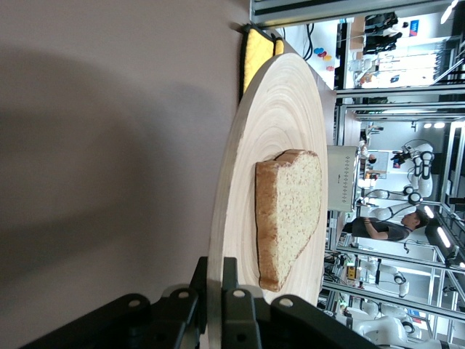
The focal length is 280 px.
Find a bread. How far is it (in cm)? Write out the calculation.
Position in the image: (288, 181)
Edges: (288, 150), (288, 275)
Size in the image = 275 − 150 = 125 px
True size ≈ 11.4 cm
Distance from the camera = focal length × true size / size in the image = 280 × 11.4 / 125 = 25.5 cm
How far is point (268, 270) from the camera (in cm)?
23.4
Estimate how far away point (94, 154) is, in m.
0.256
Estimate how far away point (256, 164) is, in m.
0.225
